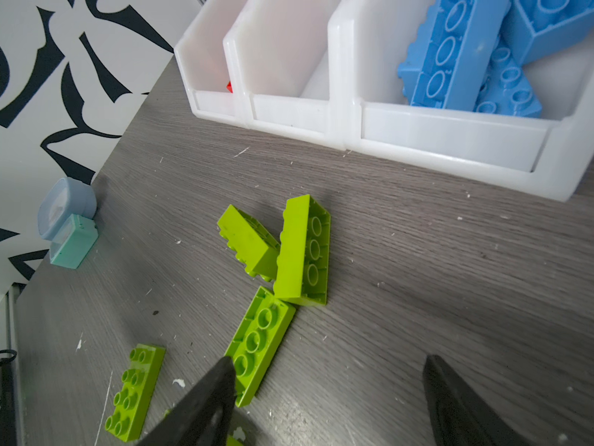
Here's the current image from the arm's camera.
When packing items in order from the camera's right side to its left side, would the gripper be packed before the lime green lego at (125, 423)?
yes

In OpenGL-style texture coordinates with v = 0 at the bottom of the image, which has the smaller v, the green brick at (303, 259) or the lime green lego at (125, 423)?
the lime green lego

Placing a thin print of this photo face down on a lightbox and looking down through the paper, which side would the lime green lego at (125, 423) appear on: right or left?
right

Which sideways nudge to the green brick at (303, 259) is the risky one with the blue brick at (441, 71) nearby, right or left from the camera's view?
right

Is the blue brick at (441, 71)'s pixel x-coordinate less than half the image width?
no

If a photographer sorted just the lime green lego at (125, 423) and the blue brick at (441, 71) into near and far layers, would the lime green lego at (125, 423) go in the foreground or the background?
the background

